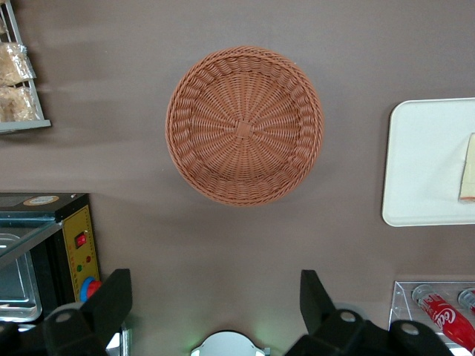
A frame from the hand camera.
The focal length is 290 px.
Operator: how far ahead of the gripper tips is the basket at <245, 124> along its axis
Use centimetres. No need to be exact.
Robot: 43 cm
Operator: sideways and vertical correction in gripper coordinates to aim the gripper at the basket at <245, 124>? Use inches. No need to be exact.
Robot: Right by 1 in; up by 4 in
